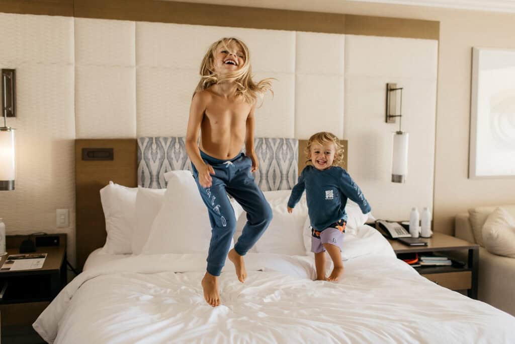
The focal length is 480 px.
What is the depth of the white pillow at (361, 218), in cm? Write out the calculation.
Endpoints: (347, 219), (375, 219)
Actual size ~ 19.0 cm
Apparent size = 375 - 347 = 28 px
Depth = focal length * actual size / apparent size = 480 * 19.0 / 28 = 325.7 cm
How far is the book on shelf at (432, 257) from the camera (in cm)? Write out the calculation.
Endpoints: (419, 258), (448, 258)
Actual size ~ 20.6 cm
Apparent size = 448 - 419 = 29 px
Depth = focal length * actual size / apparent size = 480 * 20.6 / 29 = 341.0 cm
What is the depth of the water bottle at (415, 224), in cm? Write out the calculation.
Endpoints: (414, 207), (414, 237)
Actual size ~ 22.3 cm
Apparent size = 237 - 207 = 30 px
Depth = focal length * actual size / apparent size = 480 * 22.3 / 30 = 356.8 cm
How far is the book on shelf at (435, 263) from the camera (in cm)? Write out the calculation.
Endpoints: (419, 263), (451, 262)
Actual size ~ 22.6 cm
Apparent size = sqrt((451 - 419)**2 + (263 - 262)**2) = 32 px
Depth = focal length * actual size / apparent size = 480 * 22.6 / 32 = 339.0 cm
